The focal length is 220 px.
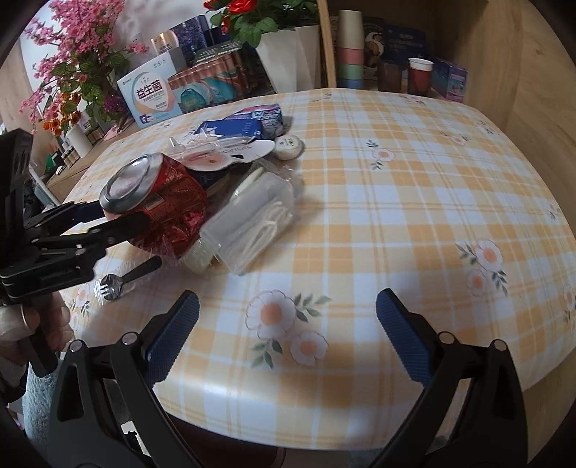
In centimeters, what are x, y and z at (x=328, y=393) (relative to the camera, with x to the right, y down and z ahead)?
(2.7, 10.9, 11.8)

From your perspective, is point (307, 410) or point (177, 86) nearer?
point (307, 410)

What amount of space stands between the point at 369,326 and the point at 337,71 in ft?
1.791

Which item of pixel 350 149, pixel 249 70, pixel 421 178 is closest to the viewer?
pixel 421 178

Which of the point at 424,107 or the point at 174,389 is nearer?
the point at 174,389

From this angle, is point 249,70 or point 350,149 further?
point 249,70

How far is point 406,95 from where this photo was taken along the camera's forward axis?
0.398 metres

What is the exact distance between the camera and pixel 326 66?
15.68 inches

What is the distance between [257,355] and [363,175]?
0.210m

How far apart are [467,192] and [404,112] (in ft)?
0.732

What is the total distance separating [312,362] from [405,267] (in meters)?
0.105

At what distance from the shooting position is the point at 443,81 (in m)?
0.421

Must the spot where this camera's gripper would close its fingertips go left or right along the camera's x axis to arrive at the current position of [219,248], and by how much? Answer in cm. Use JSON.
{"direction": "left", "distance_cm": 5.3}

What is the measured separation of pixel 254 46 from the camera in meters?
0.328

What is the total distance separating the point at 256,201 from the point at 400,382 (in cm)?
17.6

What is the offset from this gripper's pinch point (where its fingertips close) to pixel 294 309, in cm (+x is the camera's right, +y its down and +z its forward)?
(0.3, 2.3, 3.1)

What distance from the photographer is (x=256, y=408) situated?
117 millimetres

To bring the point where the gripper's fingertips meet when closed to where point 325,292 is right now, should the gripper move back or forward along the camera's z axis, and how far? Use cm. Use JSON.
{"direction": "forward", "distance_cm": 3.5}

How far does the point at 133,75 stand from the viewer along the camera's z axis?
1.542ft

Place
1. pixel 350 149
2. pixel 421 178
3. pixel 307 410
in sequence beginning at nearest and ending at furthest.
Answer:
pixel 307 410
pixel 421 178
pixel 350 149

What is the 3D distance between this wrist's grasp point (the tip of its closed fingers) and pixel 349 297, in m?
0.056

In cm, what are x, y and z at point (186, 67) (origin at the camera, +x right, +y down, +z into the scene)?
(-33.5, -53.5, 52.0)

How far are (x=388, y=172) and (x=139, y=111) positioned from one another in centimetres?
84.7

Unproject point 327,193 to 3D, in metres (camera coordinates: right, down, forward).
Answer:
(0.041, -0.039, 0.228)

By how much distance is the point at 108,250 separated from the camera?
0.233 m

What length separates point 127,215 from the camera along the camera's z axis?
0.139 meters

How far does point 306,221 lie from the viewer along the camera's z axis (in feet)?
0.686
